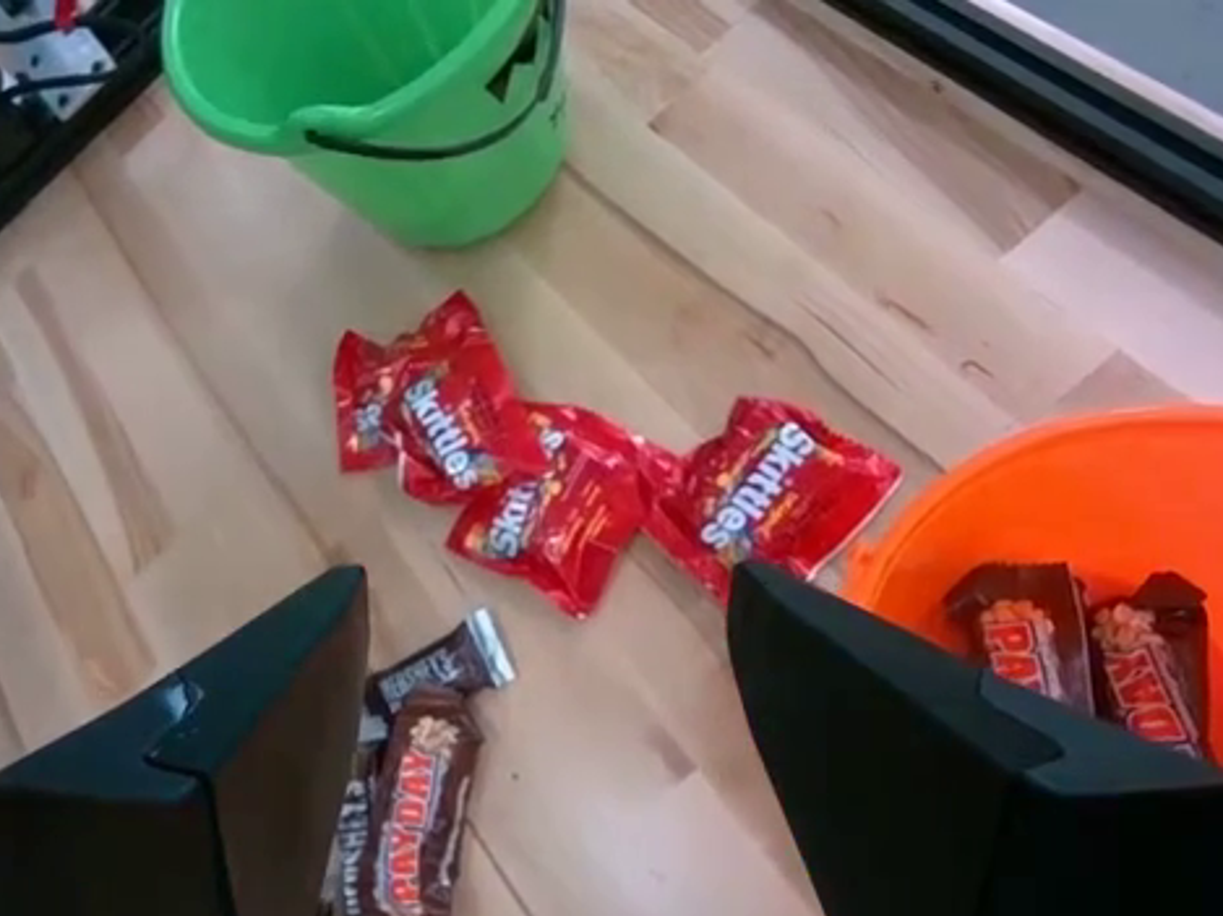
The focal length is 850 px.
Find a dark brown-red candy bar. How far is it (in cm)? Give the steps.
Position in the image: (1018, 601)
Edge pixels: (973, 644), (1084, 633)
Apparent size = √((1084 - 973)² + (644 - 633)²) = 112 px
Physical size ≈ 3.4 cm
Depth = focal length × physical size / apparent size = 850 × 3.4 / 112 = 25.8 cm
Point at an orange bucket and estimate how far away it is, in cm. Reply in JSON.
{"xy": [1127, 494], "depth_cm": 22.5}
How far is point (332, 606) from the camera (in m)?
0.09
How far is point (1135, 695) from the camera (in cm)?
25.1
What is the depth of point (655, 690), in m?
0.33
